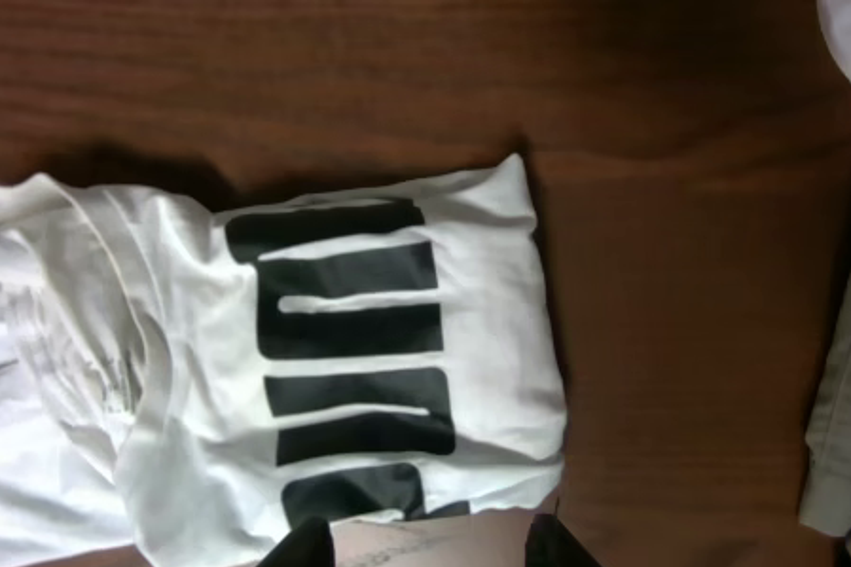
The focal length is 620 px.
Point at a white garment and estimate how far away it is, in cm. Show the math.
Pixel: (205, 380)
Endpoints: (40, 393), (544, 314)
Size in pixels = sqrt((544 - 40)^2 + (393 - 314)^2) = 510 px
Actual size ≈ 24.5 cm
Depth = focal length * actual size / size in pixels = 620 * 24.5 / 510 = 29.8 cm
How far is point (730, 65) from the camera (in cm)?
28.9
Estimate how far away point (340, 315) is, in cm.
27.5
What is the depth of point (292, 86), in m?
0.294
